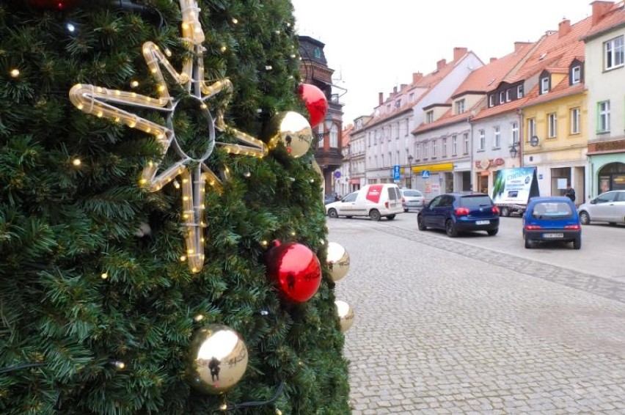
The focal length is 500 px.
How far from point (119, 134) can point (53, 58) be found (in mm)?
219

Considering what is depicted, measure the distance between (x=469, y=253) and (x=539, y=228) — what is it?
207cm

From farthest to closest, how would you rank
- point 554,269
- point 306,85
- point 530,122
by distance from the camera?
point 530,122 → point 554,269 → point 306,85

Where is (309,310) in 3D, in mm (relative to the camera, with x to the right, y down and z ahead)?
(-9, 379, 1844)

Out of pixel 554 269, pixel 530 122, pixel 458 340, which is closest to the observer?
pixel 458 340

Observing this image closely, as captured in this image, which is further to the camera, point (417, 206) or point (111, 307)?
point (417, 206)

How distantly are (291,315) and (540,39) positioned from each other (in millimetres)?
41927

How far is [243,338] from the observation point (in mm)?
1496

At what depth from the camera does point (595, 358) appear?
15.9ft

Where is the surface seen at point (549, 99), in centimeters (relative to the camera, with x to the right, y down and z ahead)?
(1401, -641, 2970)

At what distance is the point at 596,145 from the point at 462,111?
16.1 metres

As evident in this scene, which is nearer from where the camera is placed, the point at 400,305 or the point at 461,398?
the point at 461,398

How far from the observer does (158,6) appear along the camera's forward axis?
1.33 metres

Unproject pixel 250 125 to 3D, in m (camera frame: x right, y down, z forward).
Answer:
(-0.21, -0.29, 1.74)

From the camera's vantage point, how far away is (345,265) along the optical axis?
7.62ft

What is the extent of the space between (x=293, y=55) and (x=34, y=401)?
1.52 meters

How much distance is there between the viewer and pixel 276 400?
1587 mm

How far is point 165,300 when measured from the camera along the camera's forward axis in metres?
1.29

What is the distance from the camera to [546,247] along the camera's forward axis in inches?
536

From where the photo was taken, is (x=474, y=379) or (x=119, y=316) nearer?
(x=119, y=316)

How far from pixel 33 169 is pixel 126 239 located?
27cm

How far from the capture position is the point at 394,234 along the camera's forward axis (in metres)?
18.0

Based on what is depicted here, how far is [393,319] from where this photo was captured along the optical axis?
6.44m
